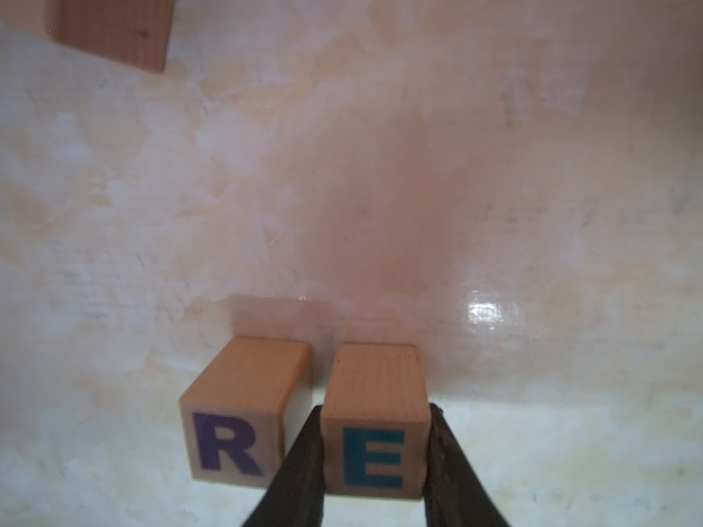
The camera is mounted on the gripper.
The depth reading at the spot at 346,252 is 97 mm.
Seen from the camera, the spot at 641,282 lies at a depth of 86 mm.
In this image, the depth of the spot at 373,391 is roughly 85 mm.
